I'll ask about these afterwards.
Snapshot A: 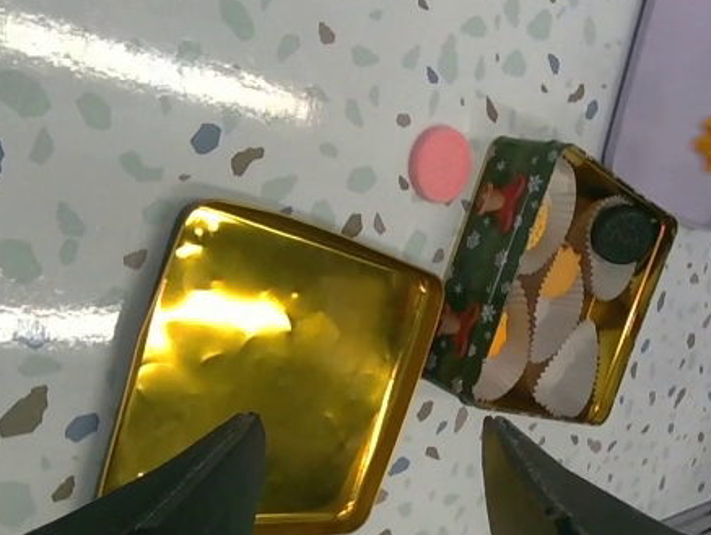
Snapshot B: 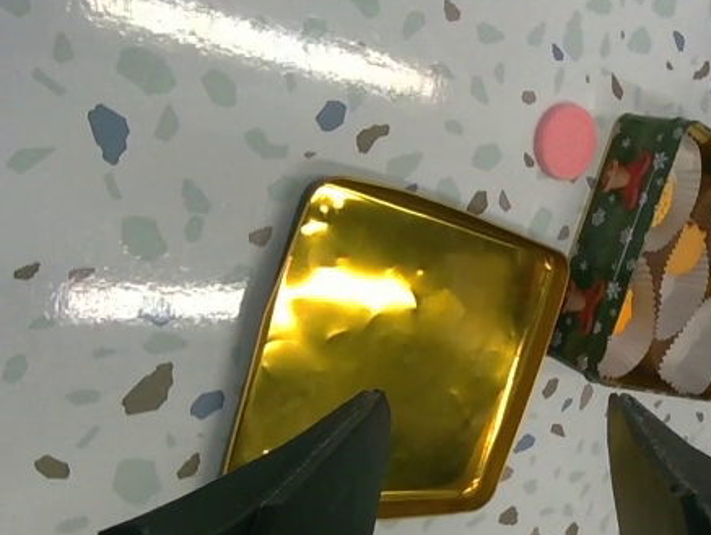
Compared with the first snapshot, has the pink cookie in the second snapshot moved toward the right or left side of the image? right
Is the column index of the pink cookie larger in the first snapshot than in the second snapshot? no
